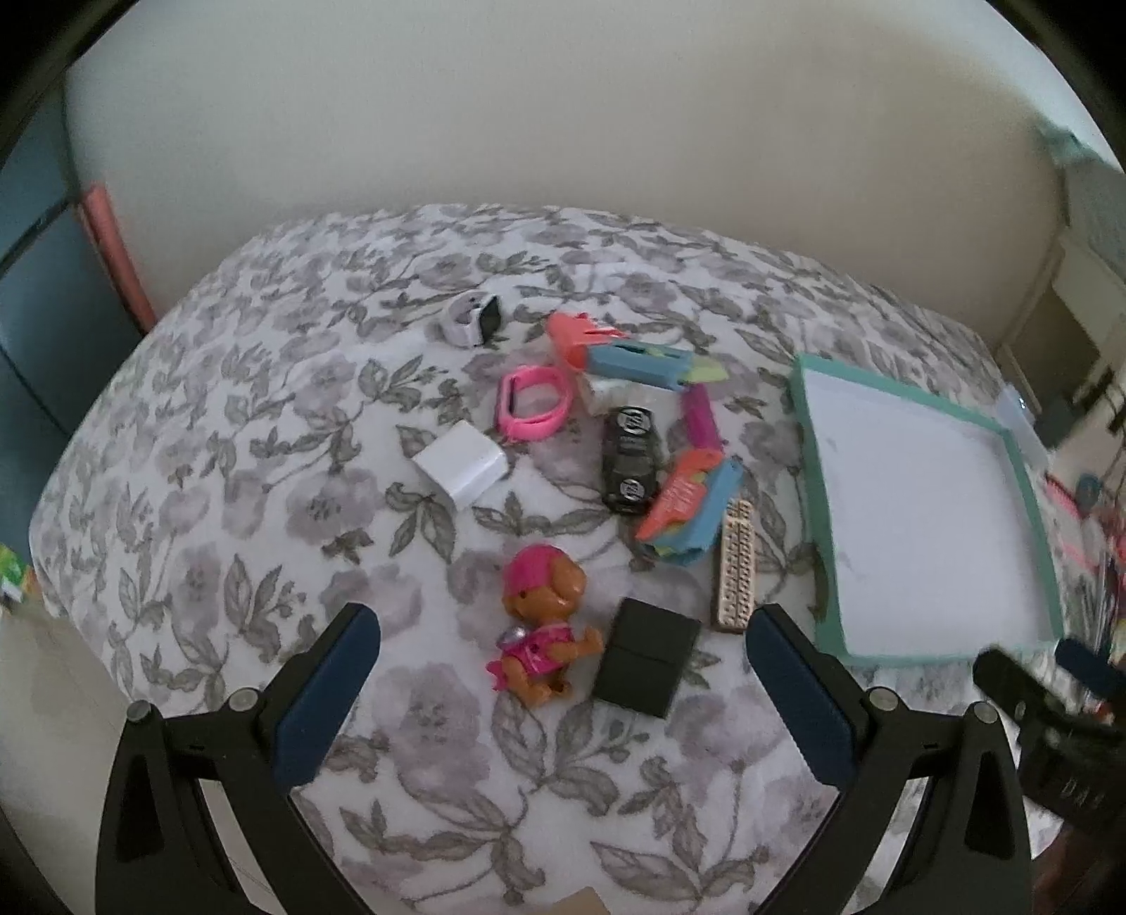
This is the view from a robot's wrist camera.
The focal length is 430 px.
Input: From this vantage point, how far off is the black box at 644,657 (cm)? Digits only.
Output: 18.5
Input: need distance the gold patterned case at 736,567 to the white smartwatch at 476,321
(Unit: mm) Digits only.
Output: 257
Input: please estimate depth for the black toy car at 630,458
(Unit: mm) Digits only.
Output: 250
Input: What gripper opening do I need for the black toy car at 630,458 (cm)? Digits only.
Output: 3.6
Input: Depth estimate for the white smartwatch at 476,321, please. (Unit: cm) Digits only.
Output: 31.9
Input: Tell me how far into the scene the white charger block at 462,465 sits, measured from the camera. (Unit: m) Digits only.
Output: 0.244
